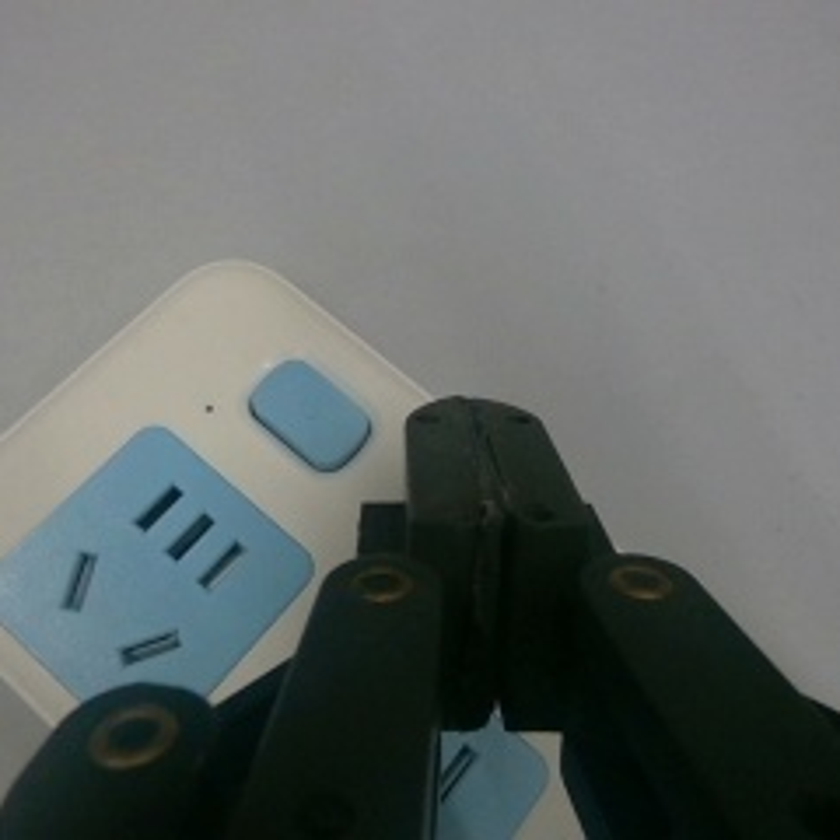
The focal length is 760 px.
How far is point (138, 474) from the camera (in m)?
0.11
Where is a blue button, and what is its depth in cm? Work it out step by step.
Location: (309, 414)
Opposite edges: (264, 375), (356, 451)
Span in the image = sqrt((356 - 264)^2 + (451 - 375)^2) = 119 px
Physical span: about 1.8 cm
Depth = focal length * physical span / span in the image = 760 * 1.8 / 119 = 11.5 cm
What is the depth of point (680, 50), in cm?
18.6
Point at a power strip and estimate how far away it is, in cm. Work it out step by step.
Location: (134, 540)
Opposite edges: (8, 680), (352, 336)
Span in the image = sqrt((352 - 8)^2 + (680 - 336)^2) = 486 px
Physical span: about 6.8 cm
Depth = focal length * physical span / span in the image = 760 * 6.8 / 486 = 10.6 cm
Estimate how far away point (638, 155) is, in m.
0.17
